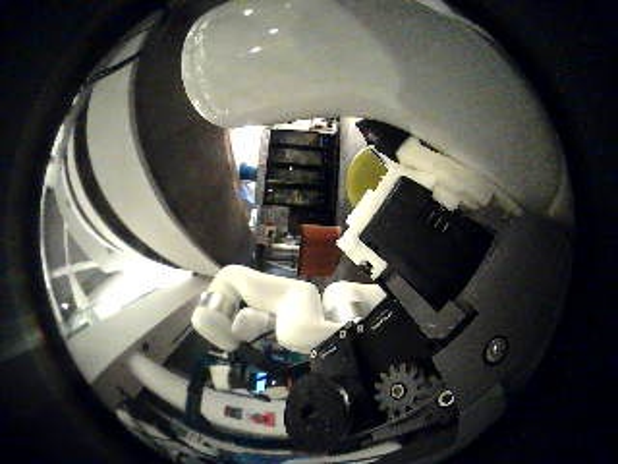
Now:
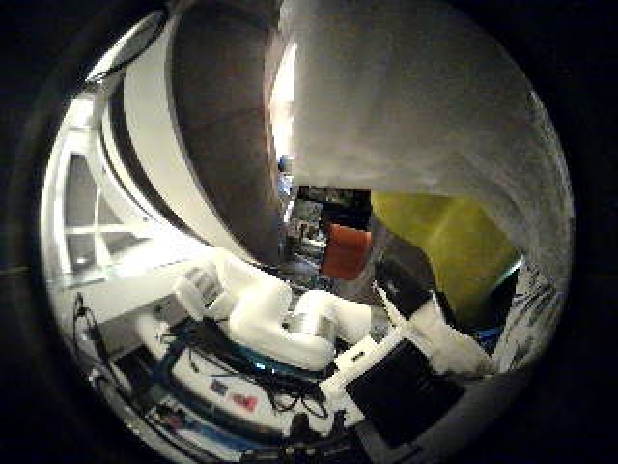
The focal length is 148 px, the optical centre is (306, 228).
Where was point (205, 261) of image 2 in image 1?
[218, 284]
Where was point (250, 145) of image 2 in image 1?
[209, 159]
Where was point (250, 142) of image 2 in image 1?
[209, 155]
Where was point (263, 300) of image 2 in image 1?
[304, 302]
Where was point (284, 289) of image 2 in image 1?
[314, 287]
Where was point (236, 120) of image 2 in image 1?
[196, 131]
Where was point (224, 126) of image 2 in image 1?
[185, 138]
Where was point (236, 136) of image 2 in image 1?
[197, 148]
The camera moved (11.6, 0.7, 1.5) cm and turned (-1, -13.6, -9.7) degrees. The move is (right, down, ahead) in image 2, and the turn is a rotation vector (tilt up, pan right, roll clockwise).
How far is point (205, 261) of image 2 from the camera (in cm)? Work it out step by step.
In image 1: (218, 284)
Lens distortion: too large to triangulate
Depth ≈ 33.4 cm
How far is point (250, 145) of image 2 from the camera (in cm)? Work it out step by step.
In image 1: (209, 159)
Lens distortion: too large to triangulate
Depth ≈ 198.3 cm
